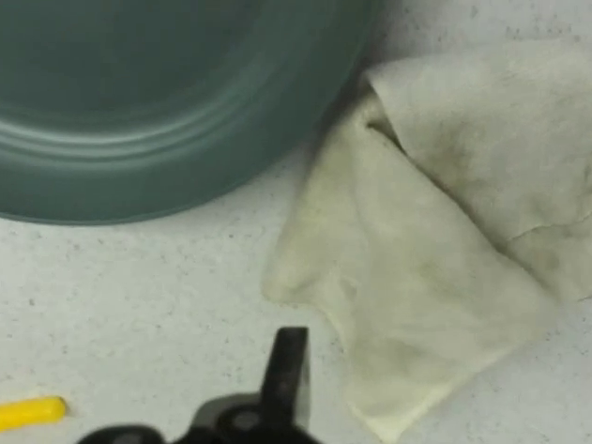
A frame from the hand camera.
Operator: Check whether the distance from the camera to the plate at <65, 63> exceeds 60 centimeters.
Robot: No
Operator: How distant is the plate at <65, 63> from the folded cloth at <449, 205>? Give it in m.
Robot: 0.165 meters
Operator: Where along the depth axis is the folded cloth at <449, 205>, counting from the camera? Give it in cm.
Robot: 28.3 centimeters
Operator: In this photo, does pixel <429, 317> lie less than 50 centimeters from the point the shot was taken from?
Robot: Yes
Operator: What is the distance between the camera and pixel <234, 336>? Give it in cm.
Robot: 37.4 centimeters
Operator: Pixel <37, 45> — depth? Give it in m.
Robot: 0.285 meters
